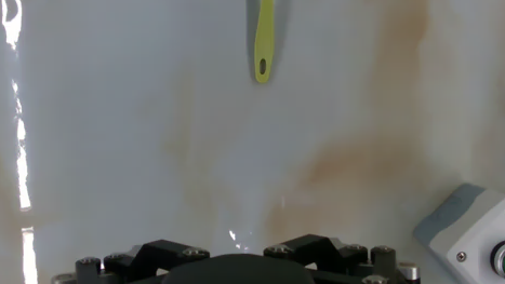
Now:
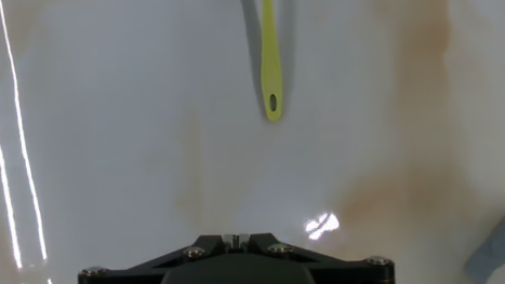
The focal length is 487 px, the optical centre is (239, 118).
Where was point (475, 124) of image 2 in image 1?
[437, 107]
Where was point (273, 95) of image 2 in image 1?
[263, 60]
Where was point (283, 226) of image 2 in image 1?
[258, 183]
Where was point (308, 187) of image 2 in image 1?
[285, 146]
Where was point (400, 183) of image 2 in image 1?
[367, 151]
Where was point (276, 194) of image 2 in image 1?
[256, 150]
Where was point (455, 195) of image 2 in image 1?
[413, 168]
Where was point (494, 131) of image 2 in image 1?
[453, 115]
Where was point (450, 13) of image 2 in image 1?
[428, 6]
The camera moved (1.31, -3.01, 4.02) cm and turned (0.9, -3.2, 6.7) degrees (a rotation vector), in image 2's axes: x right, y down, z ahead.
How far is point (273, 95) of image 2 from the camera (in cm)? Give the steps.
Match in image 1: (263, 60)
Lens distortion: small
With the camera's turn undone = (263, 60) rotated by (-0.9, 3.2, -6.7) degrees = (284, 64)
Parallax in y = 64 - 95 = -31 px
Pixels from centre = 64 - 118 = -54 px
Depth = (focal length * move down - pixels from centre * move ahead) / parallax = (487 * (-3.01) - (-54) * 4.02) / (-31) = (-1465.87 - (-217.08)) / (-31) = -1248.79 / (-31) = 40.3 cm
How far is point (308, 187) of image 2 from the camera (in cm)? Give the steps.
Match in image 1: (285, 146)
Lens distortion: small
With the camera's turn undone = (285, 146) rotated by (-0.9, 3.2, -6.7) degrees = (316, 147)
Parallax in y = 147 - 187 = -40 px
Pixels from centre = 147 - 118 = 29 px
Depth = (focal length * move down - pixels from centre * move ahead) / parallax = (487 * (-3.01) - 29 * 4.02) / (-40) = (-1465.87 - 116.58) / (-40) = -1582.45 / (-40) = 39.6 cm
